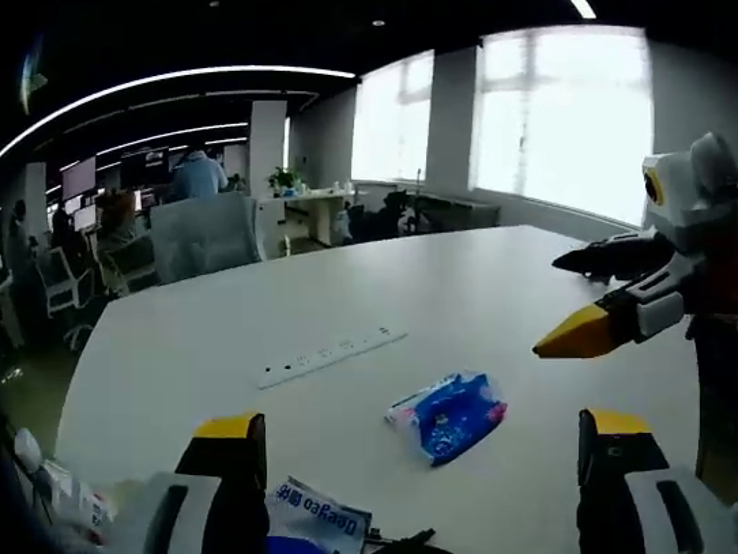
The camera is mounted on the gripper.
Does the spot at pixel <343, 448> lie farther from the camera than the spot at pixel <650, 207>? no
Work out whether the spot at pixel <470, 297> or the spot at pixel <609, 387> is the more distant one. spot at pixel <470, 297>
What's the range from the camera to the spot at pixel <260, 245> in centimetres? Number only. 214.2
